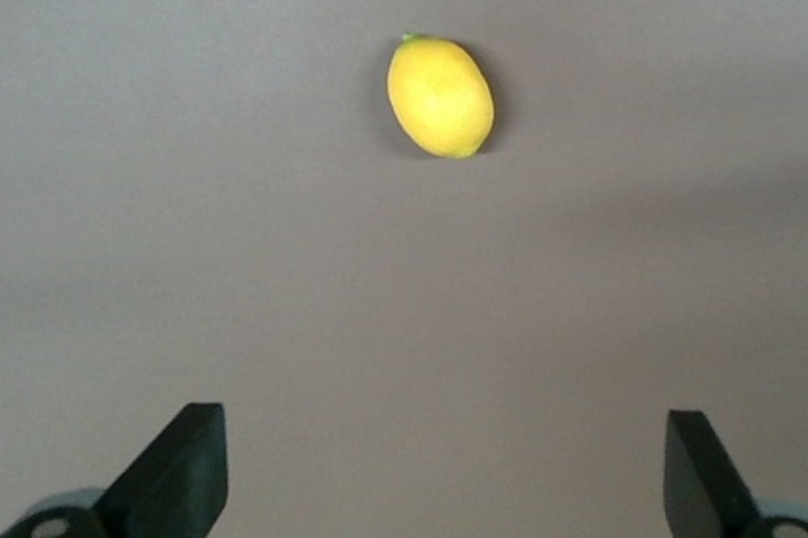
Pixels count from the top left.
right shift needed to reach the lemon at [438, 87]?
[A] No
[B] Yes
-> A
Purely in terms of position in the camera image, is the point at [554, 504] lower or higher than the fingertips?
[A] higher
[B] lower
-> B
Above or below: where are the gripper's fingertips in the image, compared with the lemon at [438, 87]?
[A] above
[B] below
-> B
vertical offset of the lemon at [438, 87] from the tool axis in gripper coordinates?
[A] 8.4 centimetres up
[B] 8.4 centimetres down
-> A
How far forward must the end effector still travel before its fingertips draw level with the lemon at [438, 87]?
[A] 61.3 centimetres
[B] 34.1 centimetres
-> B
